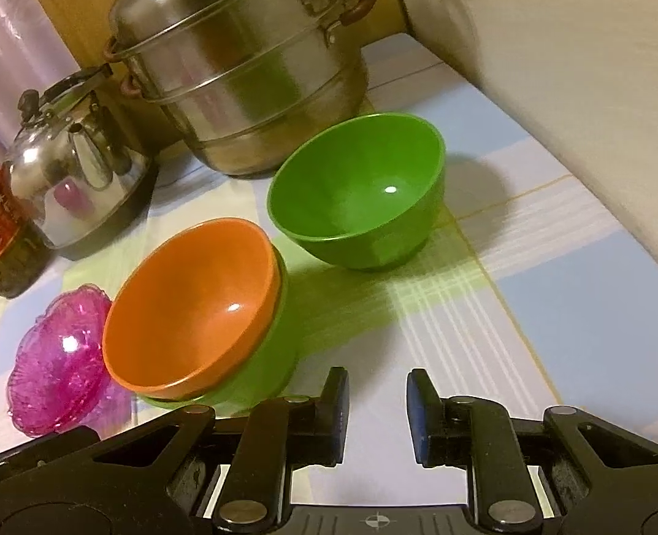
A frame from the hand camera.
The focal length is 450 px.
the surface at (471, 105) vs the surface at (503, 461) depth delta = 16.6 inches.
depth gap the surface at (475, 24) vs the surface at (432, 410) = 13.6 inches.
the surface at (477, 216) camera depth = 15.1 inches.
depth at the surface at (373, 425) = 11.9 inches.
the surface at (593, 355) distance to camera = 10.5 inches.
